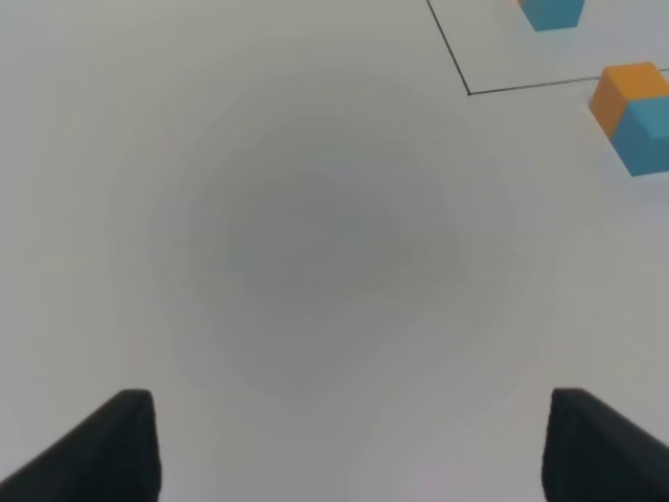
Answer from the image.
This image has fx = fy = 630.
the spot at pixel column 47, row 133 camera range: 49.6 cm
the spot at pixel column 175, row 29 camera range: 57.1 cm
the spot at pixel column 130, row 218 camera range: 44.4 cm
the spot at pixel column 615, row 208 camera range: 44.0 cm
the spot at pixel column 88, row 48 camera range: 55.7 cm
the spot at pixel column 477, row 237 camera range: 42.7 cm
